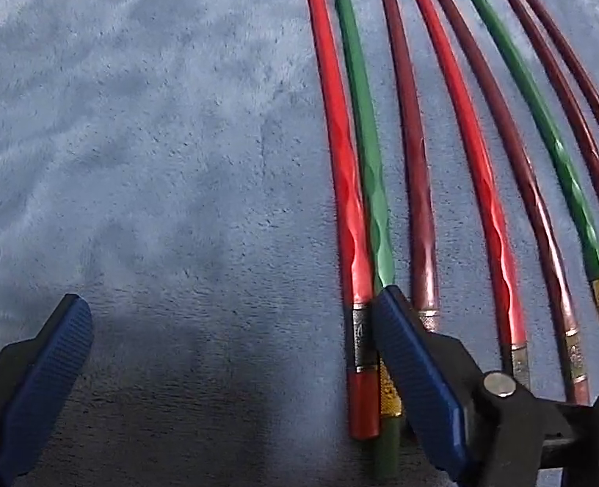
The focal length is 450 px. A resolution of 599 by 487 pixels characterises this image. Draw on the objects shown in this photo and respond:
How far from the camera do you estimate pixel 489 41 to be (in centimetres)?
18.2

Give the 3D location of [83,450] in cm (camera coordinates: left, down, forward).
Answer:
(5.6, 5.9, 10.4)

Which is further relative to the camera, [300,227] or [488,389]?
[300,227]

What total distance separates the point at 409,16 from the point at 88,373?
18.3cm

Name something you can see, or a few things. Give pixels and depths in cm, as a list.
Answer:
- green chopstick [364, 136]: 14.7 cm
- cloth [80, 63]: 13.2 cm

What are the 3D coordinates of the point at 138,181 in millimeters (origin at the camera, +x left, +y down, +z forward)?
(48, -18, 128)

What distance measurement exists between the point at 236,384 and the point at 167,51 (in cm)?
11.1

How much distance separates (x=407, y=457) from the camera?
4.84 inches

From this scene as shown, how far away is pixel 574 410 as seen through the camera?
0.079 metres

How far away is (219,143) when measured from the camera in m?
0.137

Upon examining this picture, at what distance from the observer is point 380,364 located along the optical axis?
0.127 m

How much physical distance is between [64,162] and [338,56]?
10.5 cm

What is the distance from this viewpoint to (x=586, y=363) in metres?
0.144

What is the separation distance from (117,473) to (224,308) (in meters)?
0.056

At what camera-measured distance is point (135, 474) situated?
10.6 centimetres

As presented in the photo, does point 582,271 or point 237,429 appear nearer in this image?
point 237,429

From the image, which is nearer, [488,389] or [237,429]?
[488,389]

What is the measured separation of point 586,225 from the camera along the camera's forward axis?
0.518 ft
